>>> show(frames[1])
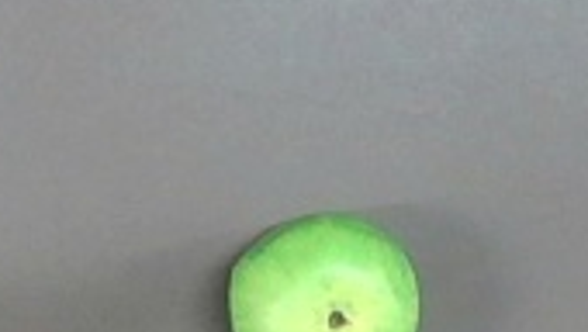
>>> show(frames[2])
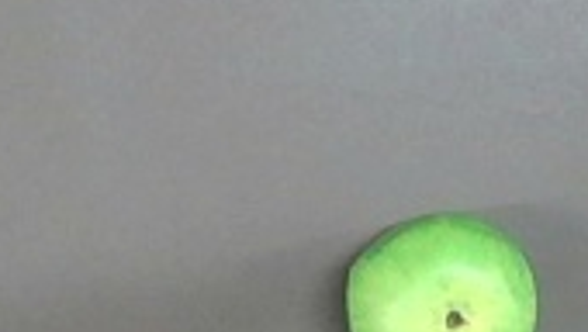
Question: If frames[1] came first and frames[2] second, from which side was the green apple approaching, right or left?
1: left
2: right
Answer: 1

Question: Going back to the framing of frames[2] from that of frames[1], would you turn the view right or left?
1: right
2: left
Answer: 2

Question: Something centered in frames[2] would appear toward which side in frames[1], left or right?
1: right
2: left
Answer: 2

